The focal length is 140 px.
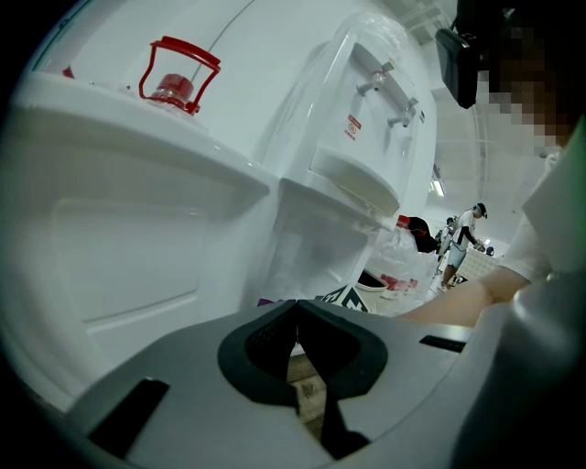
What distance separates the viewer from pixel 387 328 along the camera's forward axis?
0.178 feet

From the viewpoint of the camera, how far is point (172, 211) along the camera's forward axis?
0.097m

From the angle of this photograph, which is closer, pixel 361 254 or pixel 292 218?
pixel 292 218

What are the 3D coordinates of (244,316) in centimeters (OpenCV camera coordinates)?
(-3.0, 5.0, 7.5)

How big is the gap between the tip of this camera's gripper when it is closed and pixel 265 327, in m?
0.050

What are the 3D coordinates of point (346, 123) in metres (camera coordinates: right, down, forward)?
(0.090, -0.188, 0.188)

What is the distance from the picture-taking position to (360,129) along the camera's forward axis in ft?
0.664

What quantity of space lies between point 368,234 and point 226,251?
0.972ft

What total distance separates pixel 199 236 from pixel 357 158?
26.9cm

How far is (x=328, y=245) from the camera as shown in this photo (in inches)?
11.19

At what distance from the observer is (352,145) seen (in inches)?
8.01

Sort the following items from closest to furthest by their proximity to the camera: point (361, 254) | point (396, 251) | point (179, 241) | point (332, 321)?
point (332, 321) < point (179, 241) < point (361, 254) < point (396, 251)

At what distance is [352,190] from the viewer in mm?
184

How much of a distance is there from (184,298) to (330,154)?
0.250 m

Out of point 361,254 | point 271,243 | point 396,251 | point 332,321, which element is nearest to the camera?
point 332,321

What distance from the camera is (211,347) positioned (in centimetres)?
4.7

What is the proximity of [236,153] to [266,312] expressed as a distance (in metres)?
0.119

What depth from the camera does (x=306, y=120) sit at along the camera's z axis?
14.5cm

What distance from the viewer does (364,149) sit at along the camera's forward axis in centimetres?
21.8

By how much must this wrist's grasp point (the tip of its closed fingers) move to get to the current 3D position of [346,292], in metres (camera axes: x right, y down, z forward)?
(0.072, 0.034, 0.081)

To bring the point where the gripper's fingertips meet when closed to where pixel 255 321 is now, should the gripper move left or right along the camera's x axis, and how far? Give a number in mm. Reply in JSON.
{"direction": "left", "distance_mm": 29}

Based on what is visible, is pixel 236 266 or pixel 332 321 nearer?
pixel 332 321

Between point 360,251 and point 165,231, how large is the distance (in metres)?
0.361

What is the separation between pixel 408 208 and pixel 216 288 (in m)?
1.112

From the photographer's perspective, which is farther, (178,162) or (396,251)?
(396,251)

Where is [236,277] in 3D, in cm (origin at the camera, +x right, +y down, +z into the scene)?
(-7.7, 5.8, 17.6)

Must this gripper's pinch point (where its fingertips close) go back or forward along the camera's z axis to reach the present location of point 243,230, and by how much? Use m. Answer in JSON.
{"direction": "forward", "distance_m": 0.053}
